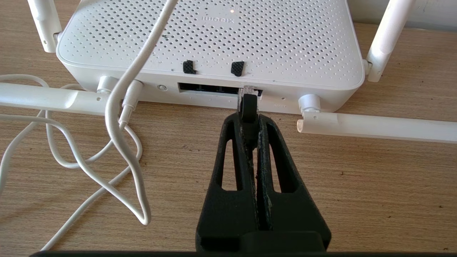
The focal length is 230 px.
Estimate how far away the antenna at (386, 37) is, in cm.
16.7
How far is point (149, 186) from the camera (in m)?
0.168
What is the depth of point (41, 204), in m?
0.159
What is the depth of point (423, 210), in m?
0.166
